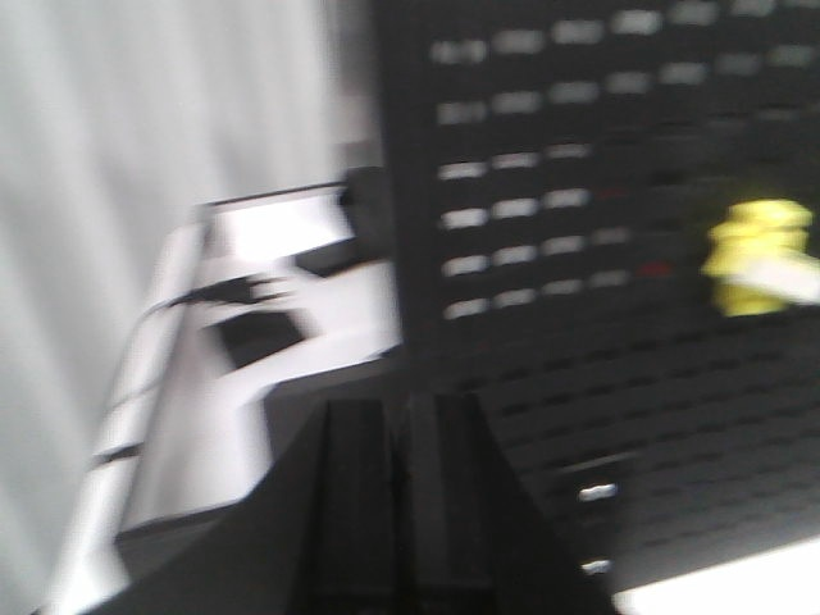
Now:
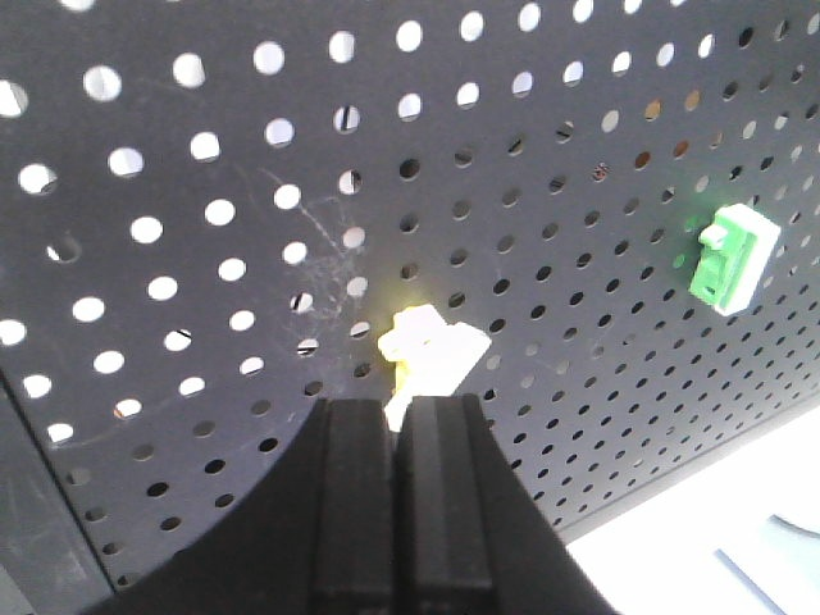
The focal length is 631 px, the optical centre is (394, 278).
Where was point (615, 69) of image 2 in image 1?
out of view
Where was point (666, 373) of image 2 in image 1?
out of view
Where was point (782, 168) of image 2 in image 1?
out of view
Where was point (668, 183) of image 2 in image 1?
out of view
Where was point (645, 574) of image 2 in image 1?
out of view
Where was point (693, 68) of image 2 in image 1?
out of view
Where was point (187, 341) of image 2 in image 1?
[535, 203]
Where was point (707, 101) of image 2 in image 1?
out of view
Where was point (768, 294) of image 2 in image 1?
out of view
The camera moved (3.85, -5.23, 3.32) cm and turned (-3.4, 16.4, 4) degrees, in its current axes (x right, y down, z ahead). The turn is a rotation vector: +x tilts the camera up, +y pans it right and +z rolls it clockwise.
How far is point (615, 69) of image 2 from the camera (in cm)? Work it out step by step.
In image 1: out of view, so can't triangulate
Depth by eye ≈ 18.3 cm
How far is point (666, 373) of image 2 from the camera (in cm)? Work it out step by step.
In image 1: out of view, so can't triangulate
Depth by eye ≈ 29.1 cm
